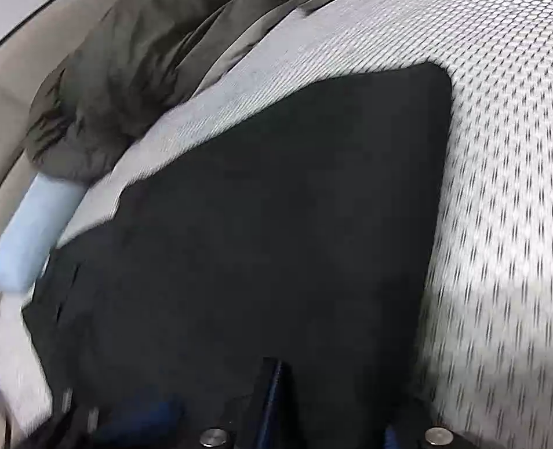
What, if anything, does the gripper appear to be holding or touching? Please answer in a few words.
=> Possibly touching the black fabric; unclear
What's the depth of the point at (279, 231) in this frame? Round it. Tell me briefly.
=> Depth: 17 cm.
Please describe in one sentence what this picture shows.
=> A piece of dark fabric lies on a pale, patterned surface, with a bundled dark cloth and a light blue object behind it and parts of a gripper visible at the lower edge.
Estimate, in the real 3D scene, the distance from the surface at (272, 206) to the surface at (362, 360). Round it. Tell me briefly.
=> approx 10 cm
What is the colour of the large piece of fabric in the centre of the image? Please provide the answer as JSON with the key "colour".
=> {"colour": "black"}
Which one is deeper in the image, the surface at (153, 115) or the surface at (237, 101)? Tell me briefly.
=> the surface at (153, 115)
